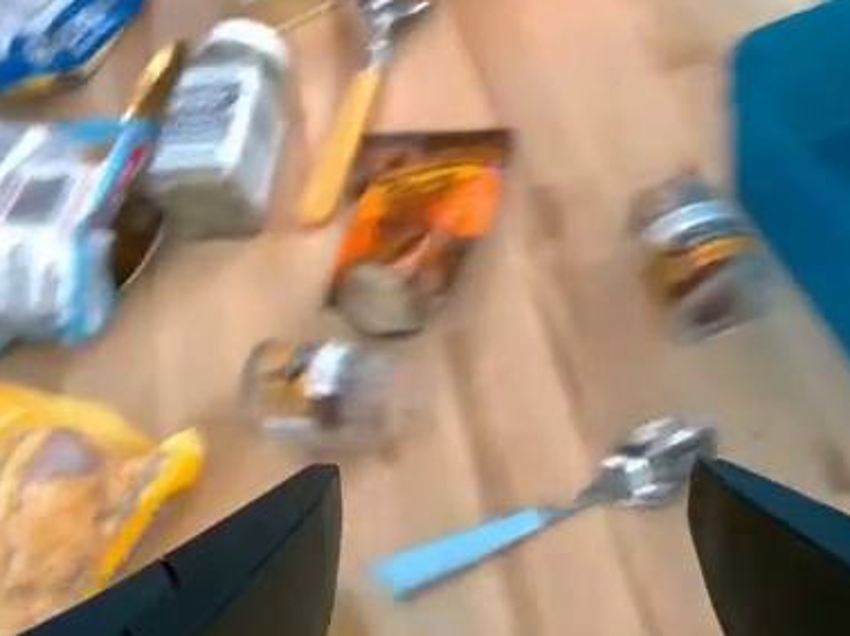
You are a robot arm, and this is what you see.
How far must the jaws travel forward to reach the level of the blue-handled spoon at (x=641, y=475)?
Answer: 13.8 centimetres
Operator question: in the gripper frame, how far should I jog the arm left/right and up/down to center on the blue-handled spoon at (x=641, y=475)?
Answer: Right 5.3 centimetres, down 6.9 centimetres
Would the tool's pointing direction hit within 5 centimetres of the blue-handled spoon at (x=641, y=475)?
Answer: No
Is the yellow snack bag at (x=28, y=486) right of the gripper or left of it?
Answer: Left
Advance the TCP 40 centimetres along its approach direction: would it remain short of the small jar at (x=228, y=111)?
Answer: No
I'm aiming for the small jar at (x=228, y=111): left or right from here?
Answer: Left
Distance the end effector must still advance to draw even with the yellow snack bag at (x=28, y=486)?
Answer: 14.0 centimetres
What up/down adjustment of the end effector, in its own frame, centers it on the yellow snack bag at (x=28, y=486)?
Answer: Down 7.6 centimetres
